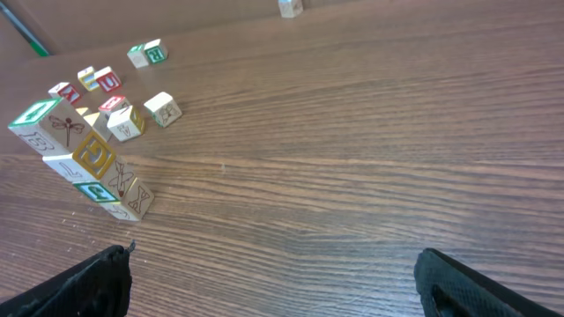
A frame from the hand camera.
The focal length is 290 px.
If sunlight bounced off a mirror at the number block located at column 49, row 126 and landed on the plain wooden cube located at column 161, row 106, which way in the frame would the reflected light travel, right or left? right
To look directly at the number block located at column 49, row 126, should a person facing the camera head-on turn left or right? right
